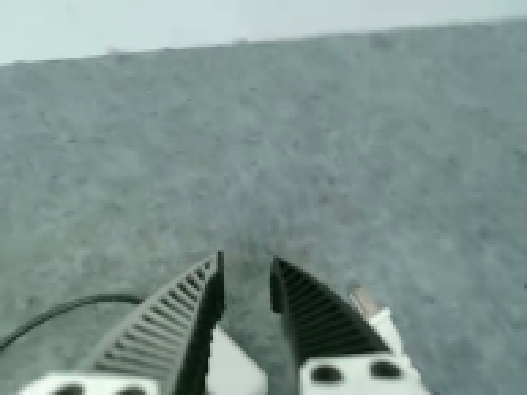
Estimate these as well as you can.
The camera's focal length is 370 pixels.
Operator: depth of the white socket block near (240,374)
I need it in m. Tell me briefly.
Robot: 0.182 m, roughly.
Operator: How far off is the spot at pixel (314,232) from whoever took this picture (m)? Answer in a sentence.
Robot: It's roughly 0.254 m from the lens.
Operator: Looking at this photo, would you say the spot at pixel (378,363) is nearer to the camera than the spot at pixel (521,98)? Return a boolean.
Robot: true
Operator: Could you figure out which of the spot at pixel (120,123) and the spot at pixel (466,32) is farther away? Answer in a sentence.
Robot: The spot at pixel (466,32) is deeper.
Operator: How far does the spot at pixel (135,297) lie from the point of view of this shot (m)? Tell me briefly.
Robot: Maybe 0.210 m.
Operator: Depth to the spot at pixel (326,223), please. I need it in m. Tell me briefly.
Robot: Somewhere near 0.260 m.
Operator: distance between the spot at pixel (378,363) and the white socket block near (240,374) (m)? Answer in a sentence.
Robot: The distance is about 0.121 m.
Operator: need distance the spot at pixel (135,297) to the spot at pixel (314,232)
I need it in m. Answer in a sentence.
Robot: I'd say 0.120 m.
